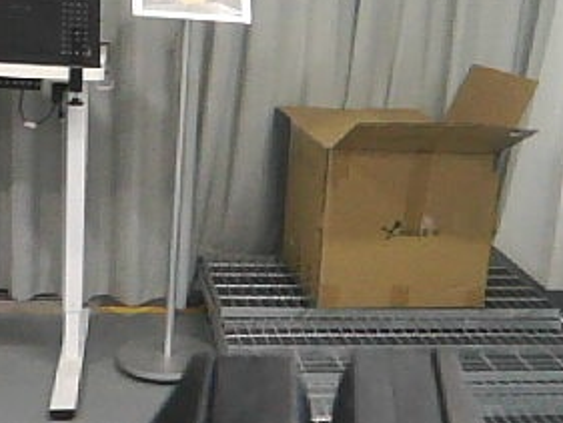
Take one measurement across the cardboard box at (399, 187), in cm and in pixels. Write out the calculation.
True size ≈ 62.0 cm
Opposite edges: (286, 189), (498, 186)
Size in pixels = √((498 - 286)² + (189 - 186)²) = 212 px
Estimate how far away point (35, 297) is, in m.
2.986
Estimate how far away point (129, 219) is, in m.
2.982
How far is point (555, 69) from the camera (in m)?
3.178
